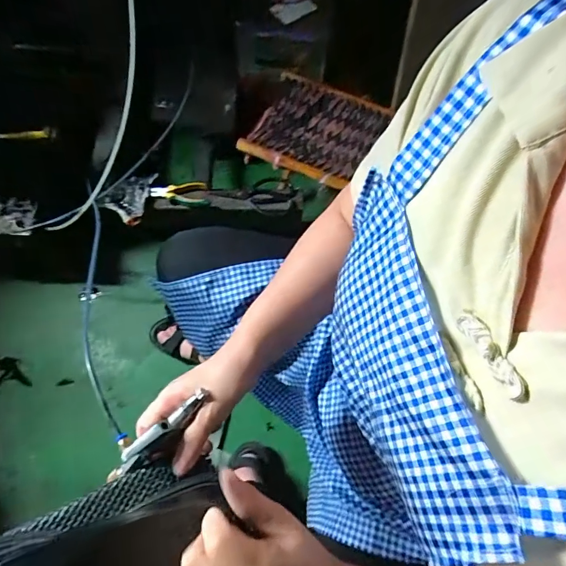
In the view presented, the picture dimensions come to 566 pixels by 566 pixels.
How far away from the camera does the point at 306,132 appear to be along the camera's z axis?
96.7 cm

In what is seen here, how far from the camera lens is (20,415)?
1.009m

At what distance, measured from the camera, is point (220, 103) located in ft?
3.680

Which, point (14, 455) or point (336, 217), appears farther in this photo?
point (14, 455)

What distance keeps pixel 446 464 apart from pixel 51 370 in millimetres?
1045

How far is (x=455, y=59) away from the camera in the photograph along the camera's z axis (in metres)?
0.252

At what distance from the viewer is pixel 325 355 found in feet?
1.776

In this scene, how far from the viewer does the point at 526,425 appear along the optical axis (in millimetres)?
201

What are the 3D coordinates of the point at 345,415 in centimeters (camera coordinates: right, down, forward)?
(8.0, 17.0, 50.7)

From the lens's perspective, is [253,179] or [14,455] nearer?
[14,455]

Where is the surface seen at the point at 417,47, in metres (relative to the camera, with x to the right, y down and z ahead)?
(0.328, -0.574, 0.965)

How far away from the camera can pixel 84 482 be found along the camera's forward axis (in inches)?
38.55

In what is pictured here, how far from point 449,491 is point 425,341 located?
0.090 metres

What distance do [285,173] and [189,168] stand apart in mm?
406

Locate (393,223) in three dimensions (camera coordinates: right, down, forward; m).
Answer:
(0.079, -0.043, 0.283)

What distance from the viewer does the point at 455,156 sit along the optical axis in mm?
242

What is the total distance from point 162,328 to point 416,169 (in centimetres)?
91.4

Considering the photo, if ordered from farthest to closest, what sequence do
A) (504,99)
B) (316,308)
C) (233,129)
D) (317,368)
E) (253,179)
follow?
(253,179) → (233,129) → (317,368) → (316,308) → (504,99)

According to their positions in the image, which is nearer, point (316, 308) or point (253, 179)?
point (316, 308)

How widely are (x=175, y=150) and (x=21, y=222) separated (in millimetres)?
481

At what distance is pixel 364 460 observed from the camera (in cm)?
48.5

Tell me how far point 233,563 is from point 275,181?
2.914 ft

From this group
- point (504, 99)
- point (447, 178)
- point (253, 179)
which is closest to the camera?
point (504, 99)
